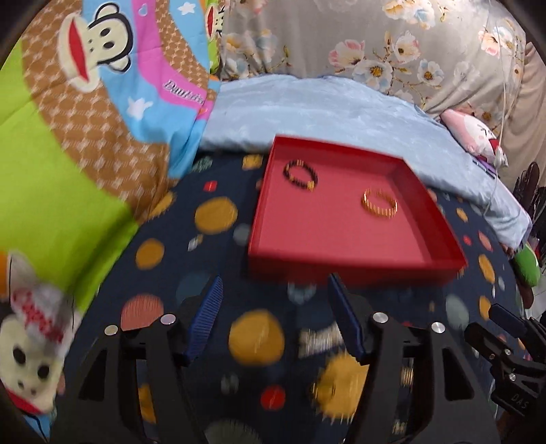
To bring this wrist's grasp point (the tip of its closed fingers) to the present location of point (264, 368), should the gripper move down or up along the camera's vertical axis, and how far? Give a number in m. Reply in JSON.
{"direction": "down", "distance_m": 0.080}

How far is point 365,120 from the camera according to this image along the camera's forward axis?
526 mm

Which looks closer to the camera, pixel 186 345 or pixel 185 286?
pixel 186 345

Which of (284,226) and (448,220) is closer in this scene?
(284,226)

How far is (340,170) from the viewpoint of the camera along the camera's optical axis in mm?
349

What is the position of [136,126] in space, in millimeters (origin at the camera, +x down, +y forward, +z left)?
(-169, 285, 241)

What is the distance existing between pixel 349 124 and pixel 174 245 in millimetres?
473

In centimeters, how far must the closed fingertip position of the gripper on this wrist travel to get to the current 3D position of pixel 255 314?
6.2

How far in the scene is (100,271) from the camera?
0.17 meters

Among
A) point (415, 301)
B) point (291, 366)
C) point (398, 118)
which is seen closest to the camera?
point (291, 366)

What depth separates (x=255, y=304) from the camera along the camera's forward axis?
0.18m

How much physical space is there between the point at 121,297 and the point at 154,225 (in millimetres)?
104

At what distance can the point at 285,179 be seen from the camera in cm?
31.6

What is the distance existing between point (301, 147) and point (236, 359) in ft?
1.03

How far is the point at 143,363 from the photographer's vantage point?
0.12 m

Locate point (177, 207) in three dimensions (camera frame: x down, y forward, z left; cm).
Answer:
(-2.0, 26.3, 12.8)

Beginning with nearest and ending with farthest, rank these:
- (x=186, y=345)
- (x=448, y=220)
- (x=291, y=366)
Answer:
(x=186, y=345) → (x=291, y=366) → (x=448, y=220)

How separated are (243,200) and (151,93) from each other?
0.32 metres

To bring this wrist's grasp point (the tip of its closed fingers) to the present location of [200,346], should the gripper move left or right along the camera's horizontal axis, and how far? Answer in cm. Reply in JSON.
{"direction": "left", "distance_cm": 3.0}

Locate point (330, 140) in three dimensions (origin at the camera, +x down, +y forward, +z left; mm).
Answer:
(-157, 374, -111)

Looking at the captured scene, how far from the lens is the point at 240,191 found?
0.959 ft

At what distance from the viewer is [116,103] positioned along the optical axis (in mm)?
237

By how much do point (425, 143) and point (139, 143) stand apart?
749 millimetres

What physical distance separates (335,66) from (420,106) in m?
0.53

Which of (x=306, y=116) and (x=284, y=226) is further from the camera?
(x=306, y=116)

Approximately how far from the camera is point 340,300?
90 millimetres

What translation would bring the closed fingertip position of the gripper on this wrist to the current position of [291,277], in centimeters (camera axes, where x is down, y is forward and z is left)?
(1.4, 5.2, -1.7)
